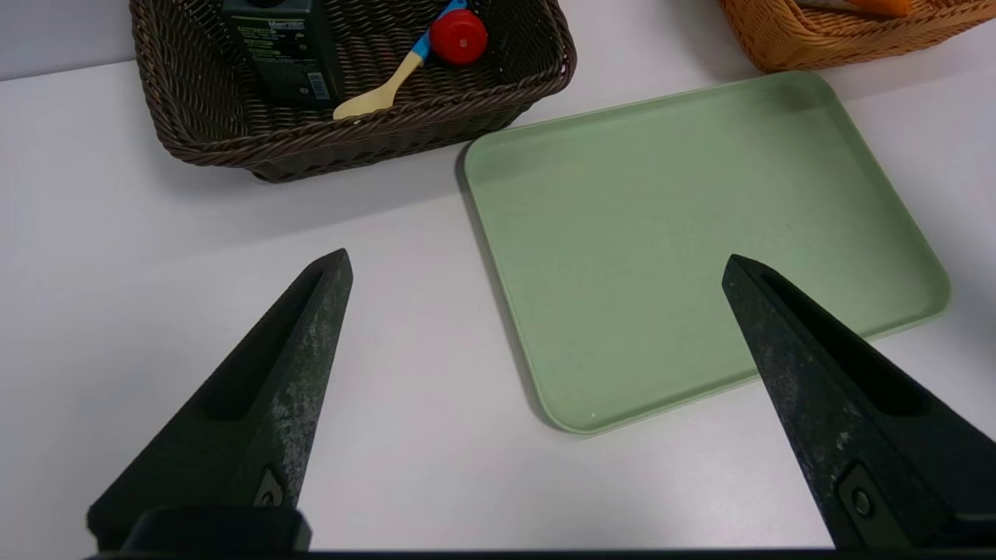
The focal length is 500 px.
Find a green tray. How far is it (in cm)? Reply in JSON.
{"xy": [631, 191], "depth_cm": 45.0}
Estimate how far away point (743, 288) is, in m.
0.116
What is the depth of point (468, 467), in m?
0.365
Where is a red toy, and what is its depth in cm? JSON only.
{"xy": [457, 33], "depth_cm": 43.8}
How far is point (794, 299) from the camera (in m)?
0.102
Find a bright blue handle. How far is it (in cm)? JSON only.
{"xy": [416, 49], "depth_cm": 45.1}
